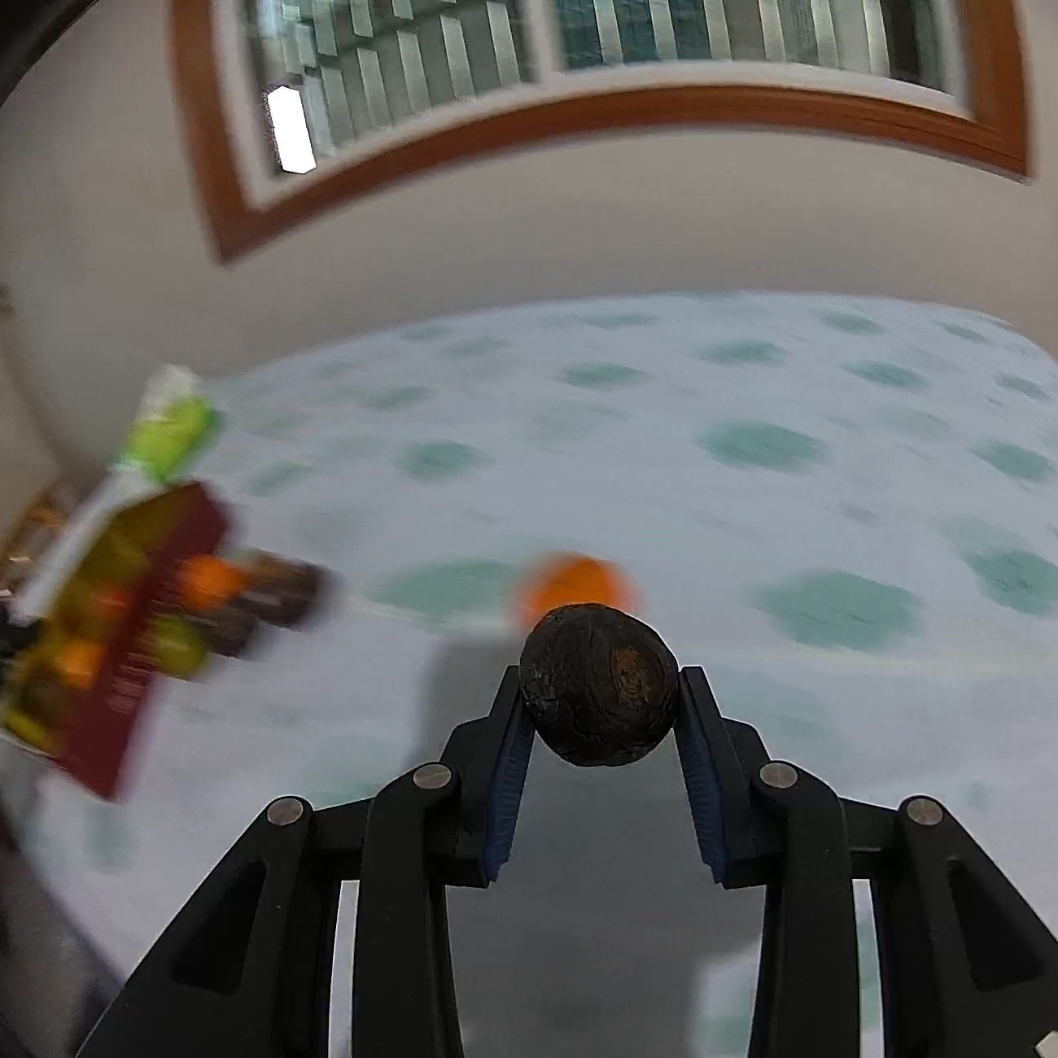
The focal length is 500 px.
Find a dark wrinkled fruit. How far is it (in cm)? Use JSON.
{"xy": [600, 677], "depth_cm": 10.3}
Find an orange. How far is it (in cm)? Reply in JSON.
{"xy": [211, 582], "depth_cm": 21.9}
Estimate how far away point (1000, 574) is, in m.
0.187
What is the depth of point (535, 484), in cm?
28.1
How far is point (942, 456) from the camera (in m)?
0.254
